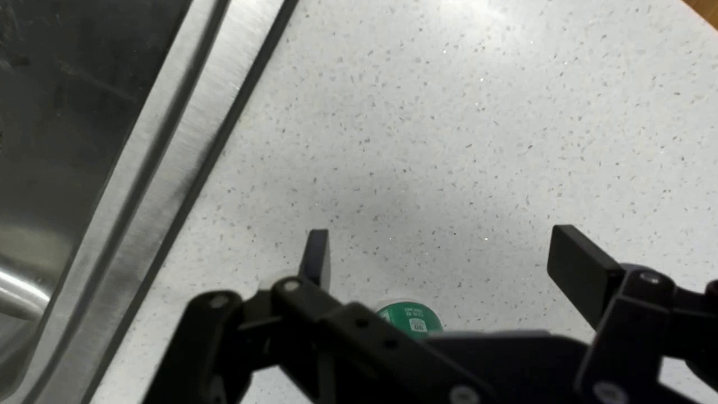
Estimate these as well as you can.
Prompt: Which lies at a shorter distance from the camera: the spot at pixel [199, 91] or the can at pixel [413, 317]?
Options: the can at pixel [413, 317] | the spot at pixel [199, 91]
Response: the spot at pixel [199, 91]

Prompt: Between the spot at pixel [648, 91] and the spot at pixel [55, 82], which is further from where the shot was taken?
Options: the spot at pixel [55, 82] | the spot at pixel [648, 91]
Response: the spot at pixel [55, 82]

Prompt: Guess how far the spot at pixel [597, 32] is from the lens.
Options: 24.9 cm | 51.2 cm
Response: 24.9 cm

Prompt: what is distance of the spot at pixel [692, 44] to the camera
Options: 25.7 cm | 49.0 cm | 13.4 cm
Response: 25.7 cm

Prompt: Camera distance of the spot at pixel [543, 290]?
Options: 15.1 cm | 30.2 cm | 10.7 cm | 21.4 cm
Response: 30.2 cm

